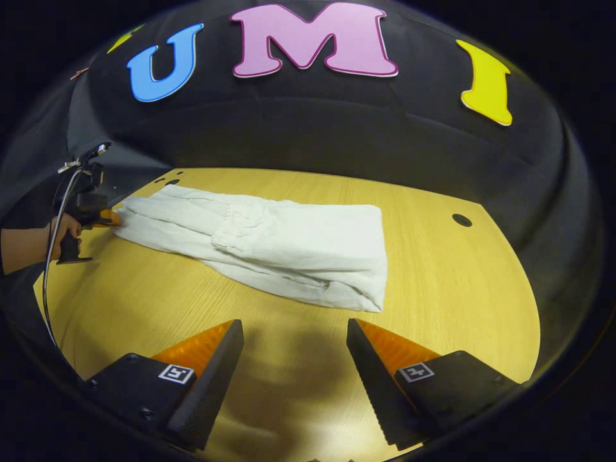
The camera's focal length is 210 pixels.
1. Which has the lower depth value, the spot at 182,218 or the spot at 166,307?
A. the spot at 166,307
B. the spot at 182,218
A
2. Which has the lower depth value, the spot at 202,317 or the spot at 336,239?
A. the spot at 336,239
B. the spot at 202,317
B
3. Can you tell if the spot at 446,337 is more than 400 millimetres away from the camera?
A. No
B. Yes
A
4. What's the camera's distance to the spot at 152,292?
A. 119 millimetres
B. 168 millimetres
C. 334 millimetres
D. 236 millimetres
D
5. Distance of the spot at 360,254 from the lens?
A. 133 millimetres
B. 277 millimetres
B
6. Tell me the distance between the spot at 182,218 and the spot at 360,254.
A. 348 millimetres
B. 562 millimetres
A
